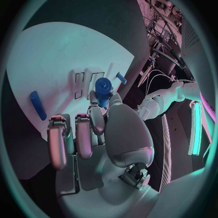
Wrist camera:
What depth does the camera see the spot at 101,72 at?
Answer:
Close to 12.9 centimetres.
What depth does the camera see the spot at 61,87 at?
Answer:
Close to 9.4 centimetres.
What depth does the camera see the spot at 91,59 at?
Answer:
Close to 10.8 centimetres.
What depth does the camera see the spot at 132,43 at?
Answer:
Close to 16.2 centimetres.
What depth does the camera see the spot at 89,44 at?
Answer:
Close to 8.2 centimetres.
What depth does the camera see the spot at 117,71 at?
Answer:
Close to 21.3 centimetres.
